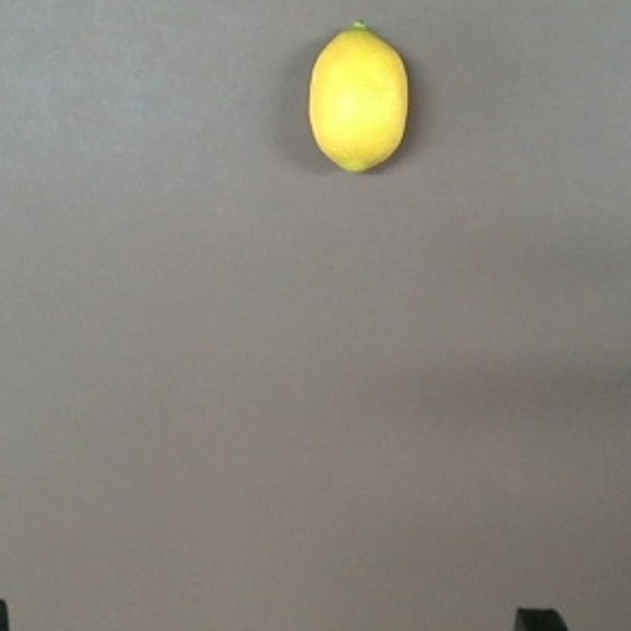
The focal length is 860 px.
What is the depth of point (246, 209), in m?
0.595
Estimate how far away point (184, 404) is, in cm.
62.6
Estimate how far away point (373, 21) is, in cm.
56.8
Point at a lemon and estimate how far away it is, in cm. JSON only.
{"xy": [357, 78], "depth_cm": 52.4}
